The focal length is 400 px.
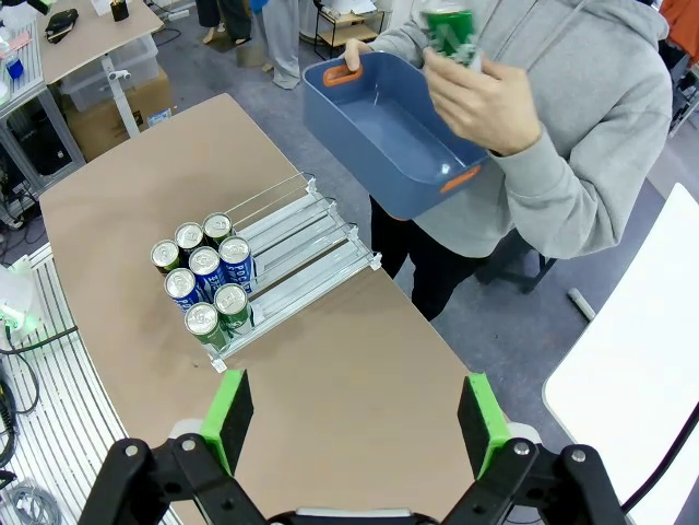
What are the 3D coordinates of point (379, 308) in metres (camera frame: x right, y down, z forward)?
(0.060, 0.072, 0.753)

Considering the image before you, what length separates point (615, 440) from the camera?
26.63 inches

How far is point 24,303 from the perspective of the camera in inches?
29.85

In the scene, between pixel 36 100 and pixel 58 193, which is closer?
pixel 58 193

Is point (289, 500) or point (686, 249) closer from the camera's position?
point (289, 500)

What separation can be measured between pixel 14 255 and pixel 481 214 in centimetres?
220.9

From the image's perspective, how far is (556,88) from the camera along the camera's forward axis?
1.499 ft

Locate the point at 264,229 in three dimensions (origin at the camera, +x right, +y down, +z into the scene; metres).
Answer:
(-0.172, -0.088, 0.797)

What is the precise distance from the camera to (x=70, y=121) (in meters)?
1.54

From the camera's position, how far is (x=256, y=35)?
2.40 metres

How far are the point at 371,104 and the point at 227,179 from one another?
375 millimetres

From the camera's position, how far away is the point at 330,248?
0.80m

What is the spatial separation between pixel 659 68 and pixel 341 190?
1661 mm

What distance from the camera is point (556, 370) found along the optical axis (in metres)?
0.74

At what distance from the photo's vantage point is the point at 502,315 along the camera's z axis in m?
1.77

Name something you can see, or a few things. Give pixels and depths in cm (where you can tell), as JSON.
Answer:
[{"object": "green can", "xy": [449, 31]}, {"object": "blue bin", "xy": [383, 131], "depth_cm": 65.1}, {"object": "cans", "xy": [203, 279], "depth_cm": 60.3}, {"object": "rack", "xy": [294, 235], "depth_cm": 79.8}]

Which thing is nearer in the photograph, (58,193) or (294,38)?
(58,193)

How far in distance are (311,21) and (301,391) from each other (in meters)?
2.44
